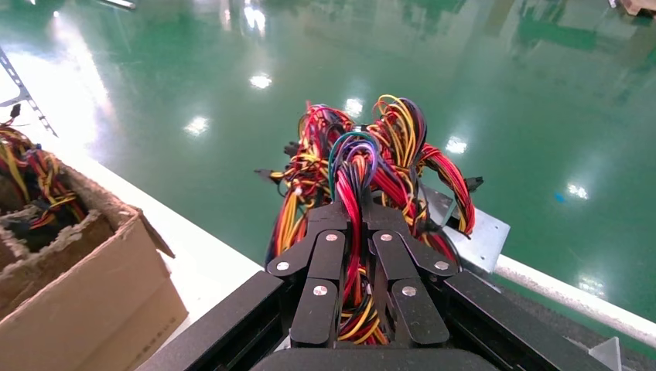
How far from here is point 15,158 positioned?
1.498 feet

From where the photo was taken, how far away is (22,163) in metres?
0.455
